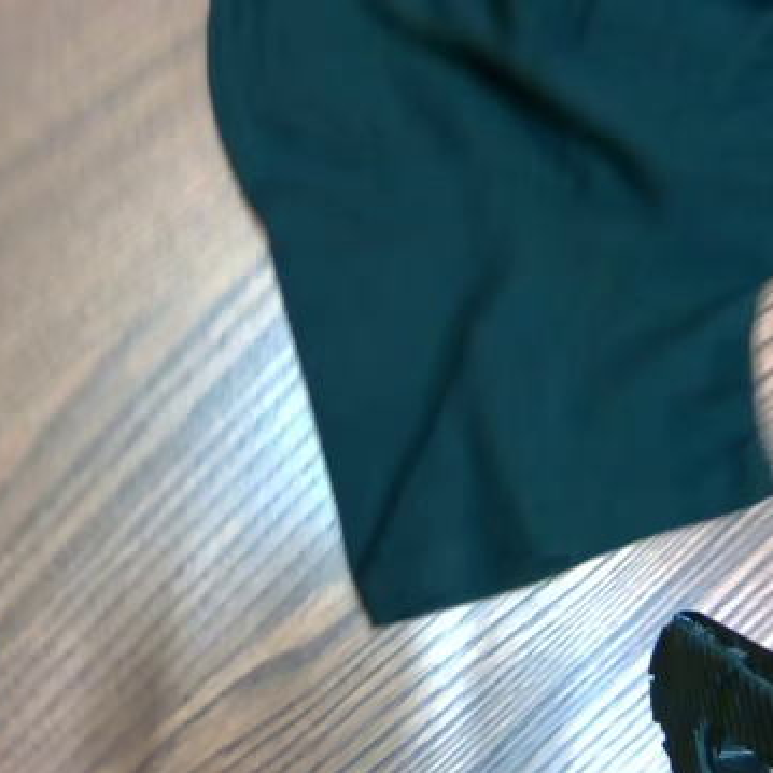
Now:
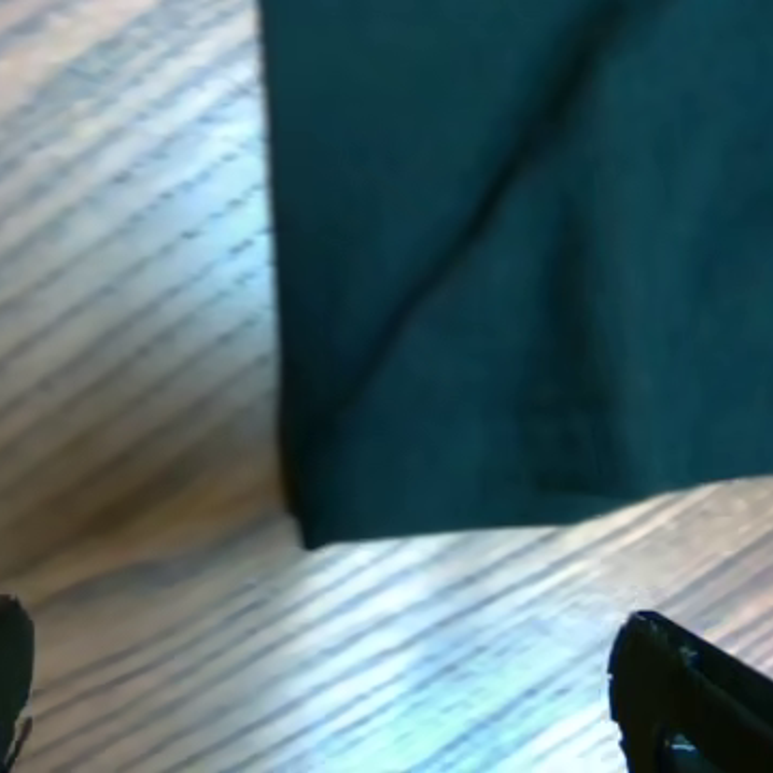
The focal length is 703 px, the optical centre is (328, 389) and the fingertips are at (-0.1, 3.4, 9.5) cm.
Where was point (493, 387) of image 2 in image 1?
[463, 513]
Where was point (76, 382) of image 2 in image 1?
[233, 556]
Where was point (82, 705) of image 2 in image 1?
[266, 745]
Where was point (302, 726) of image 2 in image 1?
[399, 744]
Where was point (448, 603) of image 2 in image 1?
[473, 652]
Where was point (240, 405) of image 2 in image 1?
[323, 552]
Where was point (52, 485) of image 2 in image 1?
[230, 616]
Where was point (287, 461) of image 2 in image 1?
[355, 578]
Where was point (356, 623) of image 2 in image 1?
[417, 672]
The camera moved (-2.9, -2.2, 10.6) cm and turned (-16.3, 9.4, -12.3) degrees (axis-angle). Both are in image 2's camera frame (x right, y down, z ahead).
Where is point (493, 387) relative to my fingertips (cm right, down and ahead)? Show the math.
Match in image 1: (463, 513)
Lens distortion: small
Corrected for the turn = (463, 513) rotated by (16.3, -9.4, 12.3) degrees = (338, 325)
Parallax in x = 338 - 493 = -155 px
Pixels from centre = 338 - 328 = 10 px
Depth = (focal length * move right - pixels from centre * move ahead) / parallax = (703 * (-2.9) - 10 * 10.6) / (-155) = (-2038.7 - 106) / (-155) = -2144.7 / (-155) = 13.8 cm
Right of the camera = (x - centre x) * depth / focal length = (493 - 328) * 13.8 / 703 = 3.2 cm
Down from the camera = (y - centre y) * depth / focal length = (387 - 389) * 13.8 / 703 = 0.0 cm
Offset = (right, down, depth) - fingertips = (3.2, 0.0, 13.8) - (-0.1, 3.4, 9.5) = (3.3, -3.4, 4.3) cm
Is that point where the fingertips would close? no
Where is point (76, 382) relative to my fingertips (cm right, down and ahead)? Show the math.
Match in image 1: (233, 556)
Lens distortion: small
Corrected for the turn = (233, 556) rotated by (16.3, -9.4, 12.3) degrees = (103, 320)
Parallax in y = 320 - 382 = -62 px
Pixels from centre = 320 - 389 = -69 px
Depth = (focal length * move down - pixels from centre * move ahead) / parallax = (703 * (-2.2) - (-69) * 10.6) / (-62) = (-1546.6 - (-731.4)) / (-62) = -815.2 / (-62) = 13.1 cm
Right of the camera = (x - centre x) * depth / focal length = (76 - 328) * 13.1 / 703 = -4.7 cm
Down from the camera = (y - centre y) * depth / focal length = (382 - 389) * 13.1 / 703 = -0.1 cm
Offset = (right, down, depth) - fingertips = (-4.7, -0.1, 13.1) - (-0.1, 3.4, 9.5) = (-4.6, -3.5, 3.6) cm
Is that point where the fingertips would close? no
